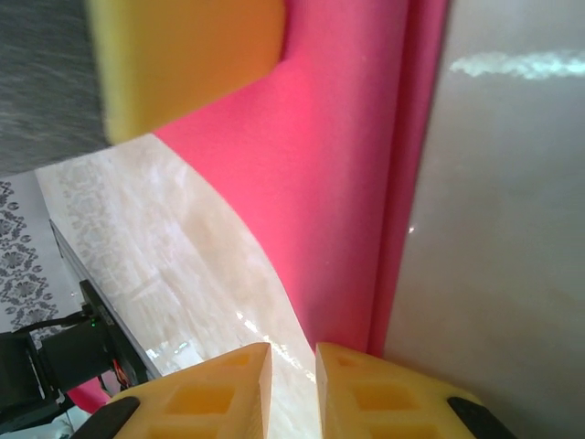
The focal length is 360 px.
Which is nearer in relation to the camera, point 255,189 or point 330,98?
point 330,98

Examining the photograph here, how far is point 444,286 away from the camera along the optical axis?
66mm

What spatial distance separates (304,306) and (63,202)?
404 millimetres

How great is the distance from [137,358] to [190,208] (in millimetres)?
253

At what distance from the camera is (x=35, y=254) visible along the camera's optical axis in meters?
0.598

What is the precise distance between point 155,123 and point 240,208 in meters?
0.064

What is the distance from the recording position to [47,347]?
0.342 metres

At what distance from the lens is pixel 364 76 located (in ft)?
0.204

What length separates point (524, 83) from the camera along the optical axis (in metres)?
0.047

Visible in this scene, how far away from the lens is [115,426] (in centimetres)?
5.5

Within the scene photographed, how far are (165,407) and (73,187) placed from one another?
0.325 metres

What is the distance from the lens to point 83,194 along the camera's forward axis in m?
0.298

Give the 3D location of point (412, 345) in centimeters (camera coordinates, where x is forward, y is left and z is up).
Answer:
(7.6, -2.6, -2.6)

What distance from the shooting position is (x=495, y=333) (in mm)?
61

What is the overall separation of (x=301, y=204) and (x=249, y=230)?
0.030 m

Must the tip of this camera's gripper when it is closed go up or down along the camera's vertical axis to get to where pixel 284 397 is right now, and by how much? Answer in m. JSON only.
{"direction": "down", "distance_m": 0.028}

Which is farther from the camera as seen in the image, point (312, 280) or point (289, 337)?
point (289, 337)

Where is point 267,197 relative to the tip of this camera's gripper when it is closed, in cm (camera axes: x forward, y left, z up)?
(0.5, 0.8, 4.2)

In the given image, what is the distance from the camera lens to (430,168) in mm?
61

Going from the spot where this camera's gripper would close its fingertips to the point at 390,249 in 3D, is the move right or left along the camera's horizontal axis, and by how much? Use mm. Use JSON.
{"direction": "right", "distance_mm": 19}

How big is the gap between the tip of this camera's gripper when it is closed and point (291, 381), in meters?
0.035

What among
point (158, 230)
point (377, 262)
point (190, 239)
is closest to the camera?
point (377, 262)

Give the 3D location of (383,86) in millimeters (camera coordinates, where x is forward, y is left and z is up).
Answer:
(61, -15, 23)

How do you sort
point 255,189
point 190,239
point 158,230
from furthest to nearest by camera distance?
point 158,230
point 190,239
point 255,189

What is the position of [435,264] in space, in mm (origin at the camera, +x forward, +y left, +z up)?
(66, -26, -8)

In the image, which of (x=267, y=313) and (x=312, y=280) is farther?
(x=267, y=313)
